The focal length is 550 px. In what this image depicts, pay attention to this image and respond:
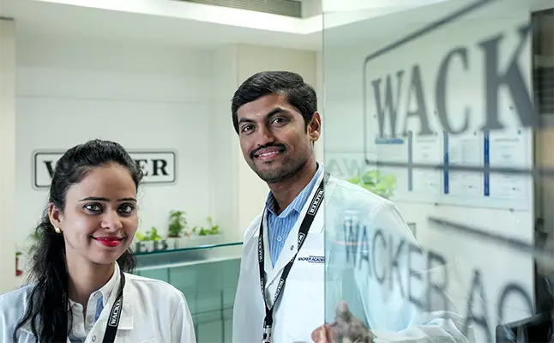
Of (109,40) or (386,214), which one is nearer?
(386,214)

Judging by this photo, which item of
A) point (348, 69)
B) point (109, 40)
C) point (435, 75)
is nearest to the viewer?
point (435, 75)

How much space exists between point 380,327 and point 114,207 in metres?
0.72

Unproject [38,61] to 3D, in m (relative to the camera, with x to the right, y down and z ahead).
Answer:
(-1.95, -0.90, 4.53)

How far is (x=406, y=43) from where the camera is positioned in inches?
40.0

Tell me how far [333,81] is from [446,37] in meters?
0.33

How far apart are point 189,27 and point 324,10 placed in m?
3.19

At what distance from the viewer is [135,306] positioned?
4.85ft

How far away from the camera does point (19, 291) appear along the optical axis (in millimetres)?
1439

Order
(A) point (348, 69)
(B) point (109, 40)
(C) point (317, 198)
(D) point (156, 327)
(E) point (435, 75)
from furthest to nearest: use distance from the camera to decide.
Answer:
(B) point (109, 40) > (C) point (317, 198) > (D) point (156, 327) > (A) point (348, 69) > (E) point (435, 75)

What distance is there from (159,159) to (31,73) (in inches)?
50.1

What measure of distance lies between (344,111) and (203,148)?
4.24 metres

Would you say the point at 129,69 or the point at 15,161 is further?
the point at 129,69

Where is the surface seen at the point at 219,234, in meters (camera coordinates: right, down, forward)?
(-0.53, 0.58, 5.07)

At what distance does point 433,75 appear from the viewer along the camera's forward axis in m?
0.96

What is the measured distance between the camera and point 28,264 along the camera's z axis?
1.67 meters

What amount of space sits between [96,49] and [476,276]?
175 inches

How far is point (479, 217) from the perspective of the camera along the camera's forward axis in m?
0.88

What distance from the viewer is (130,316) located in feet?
4.75

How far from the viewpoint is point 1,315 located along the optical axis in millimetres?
1367

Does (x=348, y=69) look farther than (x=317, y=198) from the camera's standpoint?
No

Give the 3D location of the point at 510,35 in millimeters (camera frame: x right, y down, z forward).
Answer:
(349, -203, 829)

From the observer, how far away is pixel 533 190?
800 mm
